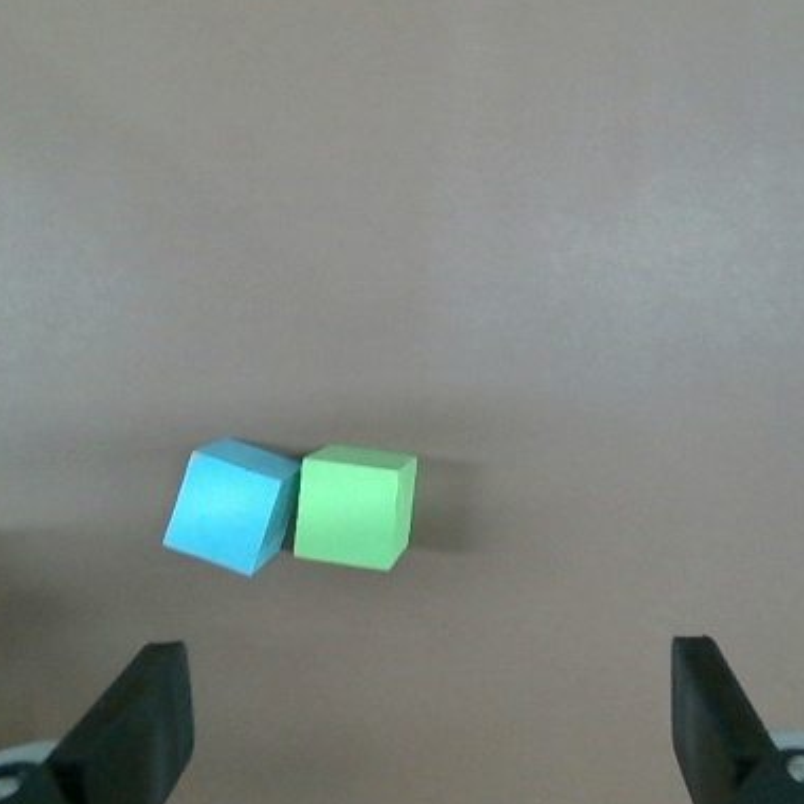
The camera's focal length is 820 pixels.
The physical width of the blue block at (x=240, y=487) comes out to 67 millimeters.
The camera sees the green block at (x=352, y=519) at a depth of 486 millimeters.
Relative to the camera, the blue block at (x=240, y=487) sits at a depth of 491 millimeters.
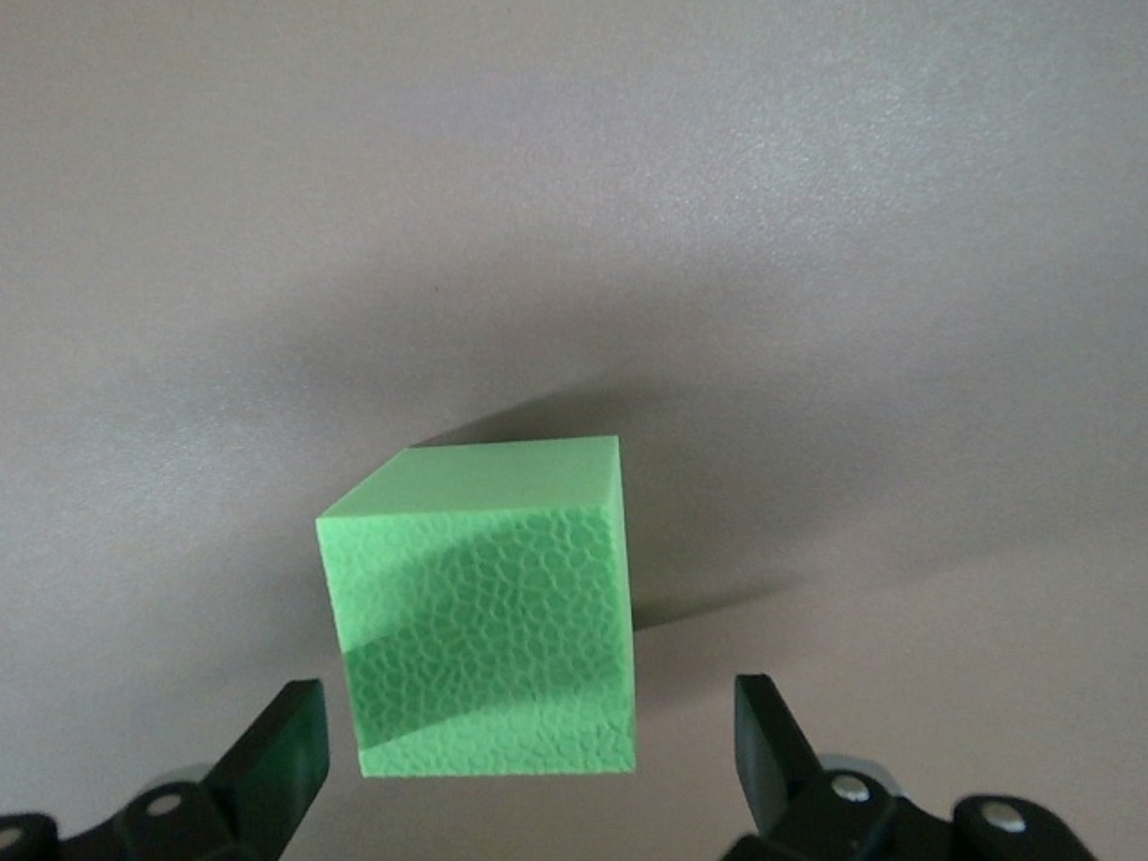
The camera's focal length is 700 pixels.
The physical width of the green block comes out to 60 millimeters.
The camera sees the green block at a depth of 138 millimeters.
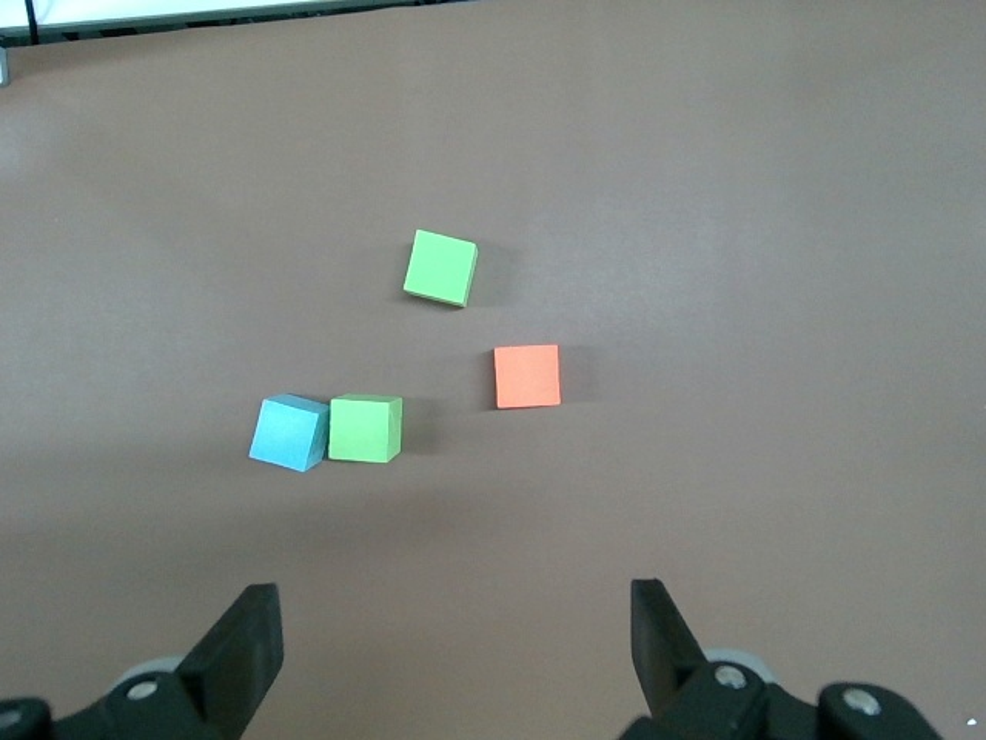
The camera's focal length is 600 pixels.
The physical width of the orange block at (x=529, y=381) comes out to 60 millimeters.
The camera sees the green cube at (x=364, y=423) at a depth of 590 millimeters.
